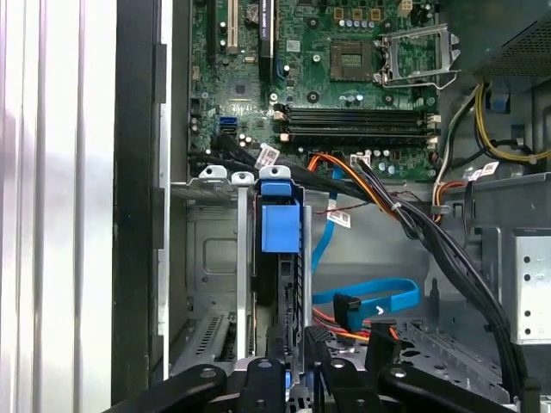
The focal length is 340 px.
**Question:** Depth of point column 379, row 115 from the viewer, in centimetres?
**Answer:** 33.0 cm

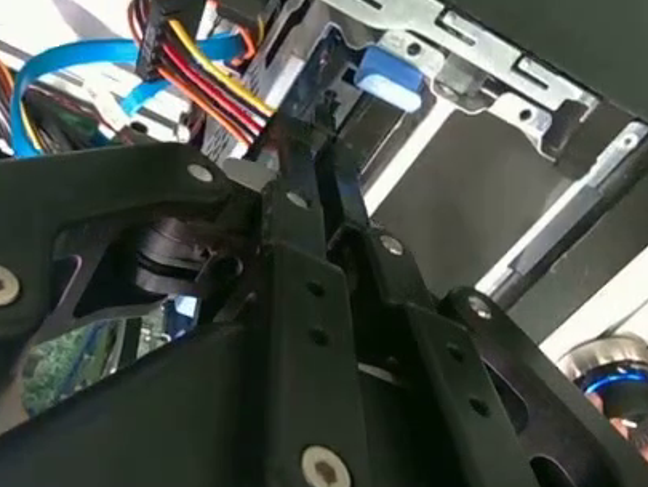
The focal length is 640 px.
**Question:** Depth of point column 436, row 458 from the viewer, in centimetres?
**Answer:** 8.6 cm

